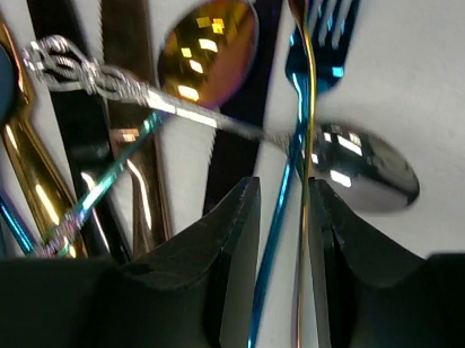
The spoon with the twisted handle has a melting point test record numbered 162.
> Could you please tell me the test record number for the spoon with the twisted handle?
Number 162
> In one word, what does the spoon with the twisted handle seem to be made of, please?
Metal
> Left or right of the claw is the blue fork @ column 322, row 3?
right
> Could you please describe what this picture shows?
Shiny metallic cutlery in several colours, including spoons and a fork, lies scattered on a pale surface, with the dark gripper jaws at the bottom of the view.
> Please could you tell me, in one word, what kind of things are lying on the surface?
Cutlery
